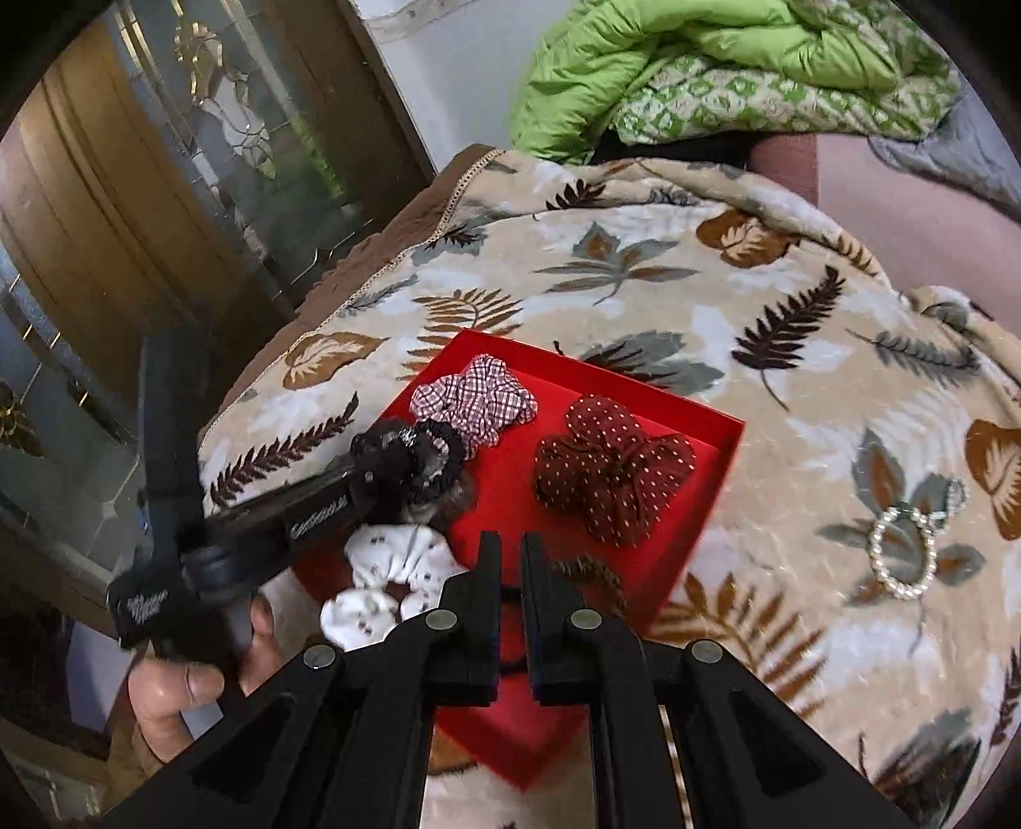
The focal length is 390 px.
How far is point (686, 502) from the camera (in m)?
0.218
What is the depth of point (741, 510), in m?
0.206
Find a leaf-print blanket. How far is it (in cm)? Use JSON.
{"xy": [700, 280], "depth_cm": 33.6}
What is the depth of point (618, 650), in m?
0.063
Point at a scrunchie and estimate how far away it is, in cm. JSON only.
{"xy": [611, 473], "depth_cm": 21.5}
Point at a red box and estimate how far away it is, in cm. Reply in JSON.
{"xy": [515, 735], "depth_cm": 16.7}
